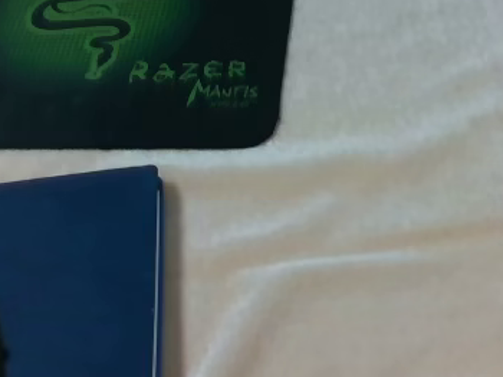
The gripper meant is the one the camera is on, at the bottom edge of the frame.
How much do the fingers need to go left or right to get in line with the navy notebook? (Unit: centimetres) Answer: left 12.2
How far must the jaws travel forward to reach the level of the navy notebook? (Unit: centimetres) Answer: 27.9
